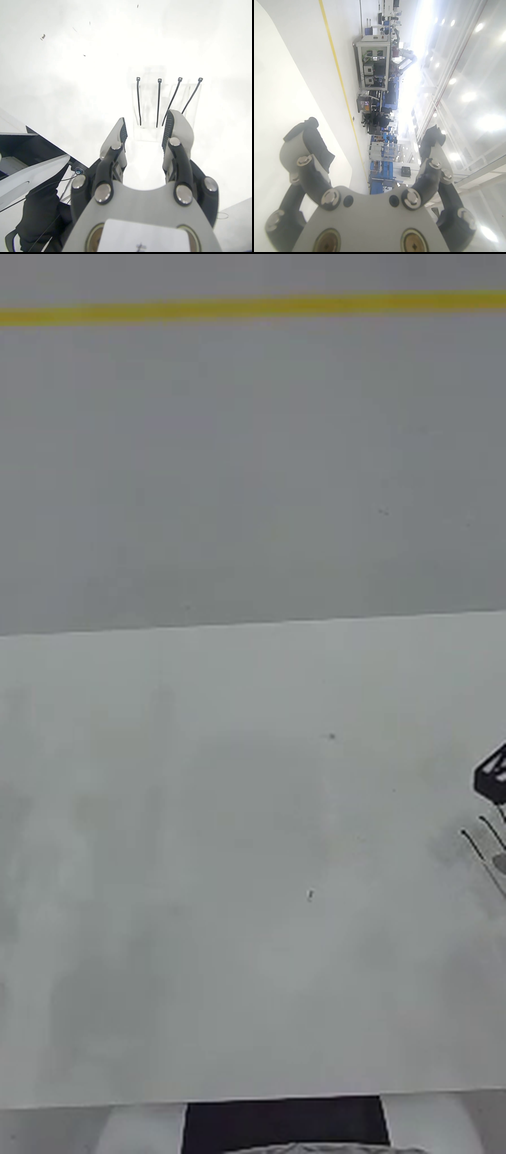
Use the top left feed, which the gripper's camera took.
greater camera distance (the spot at pixel (173, 19), the spot at pixel (146, 163)) = spot at pixel (146, 163)
greater camera distance (the spot at pixel (200, 41), the spot at pixel (95, 159)) = spot at pixel (95, 159)
the spot at pixel (232, 68) depth value (centimeters) = 13
